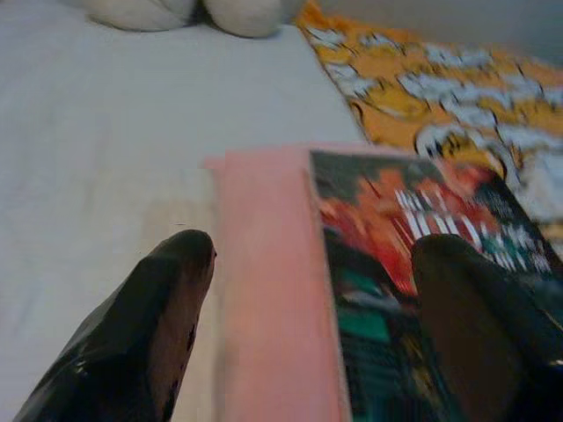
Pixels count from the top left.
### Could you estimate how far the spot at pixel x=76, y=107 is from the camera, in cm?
about 53.3 centimetres

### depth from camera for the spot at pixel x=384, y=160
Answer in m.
about 0.265 metres

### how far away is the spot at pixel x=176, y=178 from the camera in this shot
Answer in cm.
about 44.1 centimetres

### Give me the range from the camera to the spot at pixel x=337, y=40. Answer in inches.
about 37.1 inches

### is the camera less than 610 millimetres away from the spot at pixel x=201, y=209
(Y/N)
Y

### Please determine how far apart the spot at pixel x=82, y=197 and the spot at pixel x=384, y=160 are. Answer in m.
about 0.325 metres

